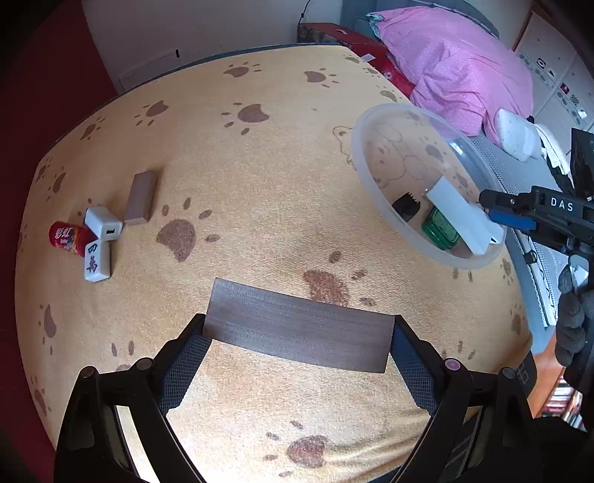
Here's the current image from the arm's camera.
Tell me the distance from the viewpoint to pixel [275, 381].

6.5 inches

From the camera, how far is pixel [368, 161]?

9.4 inches

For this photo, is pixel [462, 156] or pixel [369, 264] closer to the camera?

Pixel [369, 264]

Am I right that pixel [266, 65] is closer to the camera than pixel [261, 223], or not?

No

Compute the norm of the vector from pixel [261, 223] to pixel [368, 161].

5.6 inches

